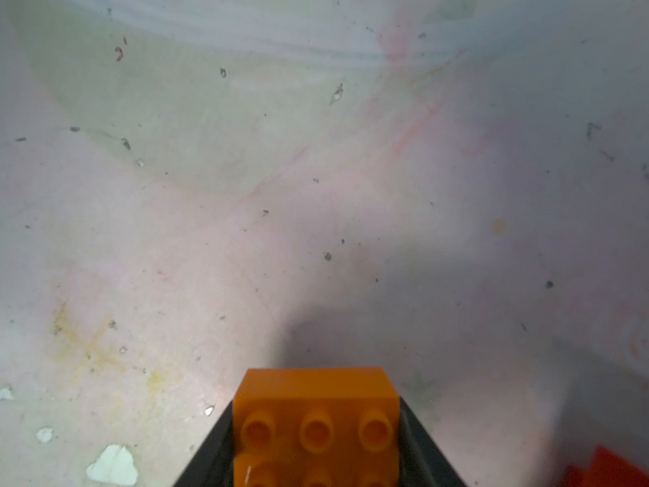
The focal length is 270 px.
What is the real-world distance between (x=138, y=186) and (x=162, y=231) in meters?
0.020

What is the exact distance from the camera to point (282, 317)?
0.113 metres

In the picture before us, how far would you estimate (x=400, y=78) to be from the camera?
0.117 metres

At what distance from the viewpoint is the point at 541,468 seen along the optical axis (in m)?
0.121

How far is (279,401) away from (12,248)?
129 millimetres

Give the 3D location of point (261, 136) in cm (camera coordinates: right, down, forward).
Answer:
(-2.6, -4.1, 11.3)

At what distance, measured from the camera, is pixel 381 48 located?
116mm

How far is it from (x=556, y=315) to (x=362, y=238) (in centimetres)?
8.8

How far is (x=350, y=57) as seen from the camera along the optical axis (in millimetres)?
116

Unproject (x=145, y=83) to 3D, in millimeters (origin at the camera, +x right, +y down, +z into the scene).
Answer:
(-73, -61, 110)

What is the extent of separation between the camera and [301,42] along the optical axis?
0.114m

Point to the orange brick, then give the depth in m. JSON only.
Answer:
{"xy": [315, 421], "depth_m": 0.065}

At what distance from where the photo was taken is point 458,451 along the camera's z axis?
0.118 meters

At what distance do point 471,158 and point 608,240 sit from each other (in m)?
0.067

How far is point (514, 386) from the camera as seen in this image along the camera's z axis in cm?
12.0
